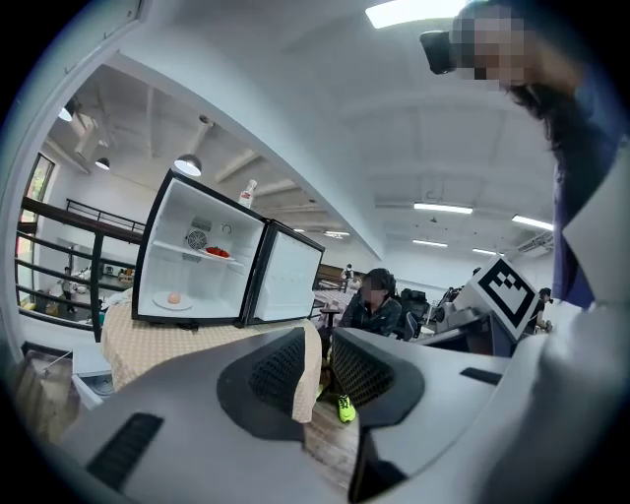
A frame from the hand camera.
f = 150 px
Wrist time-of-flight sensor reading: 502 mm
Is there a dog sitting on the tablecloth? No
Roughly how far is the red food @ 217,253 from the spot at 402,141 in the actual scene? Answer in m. In the real scene, the red food @ 217,253 and the spot at 402,141 are separated by 3.38 m, point to point.
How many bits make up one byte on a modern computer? Eight bits
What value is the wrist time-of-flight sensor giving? 502 mm
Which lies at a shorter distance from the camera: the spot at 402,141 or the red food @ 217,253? In the comparison between the spot at 402,141 and the red food @ 217,253, the closer to the camera is the red food @ 217,253.
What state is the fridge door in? The fridge door is wide open.
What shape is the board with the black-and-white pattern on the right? Square
